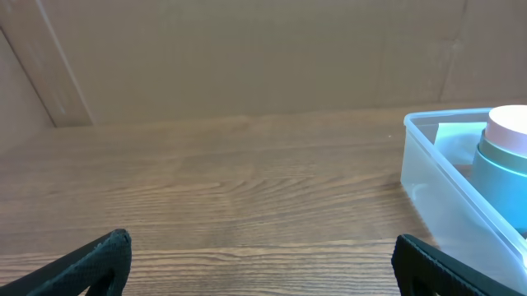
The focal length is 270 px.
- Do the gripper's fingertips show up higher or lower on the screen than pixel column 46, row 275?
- Higher
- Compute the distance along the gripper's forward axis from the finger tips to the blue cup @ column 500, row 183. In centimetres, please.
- 14.6cm
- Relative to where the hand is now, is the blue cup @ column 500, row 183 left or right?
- Right
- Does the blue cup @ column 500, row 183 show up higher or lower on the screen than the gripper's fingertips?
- Higher
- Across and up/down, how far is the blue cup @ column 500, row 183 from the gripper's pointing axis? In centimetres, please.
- Right 23.0cm; down 7.1cm
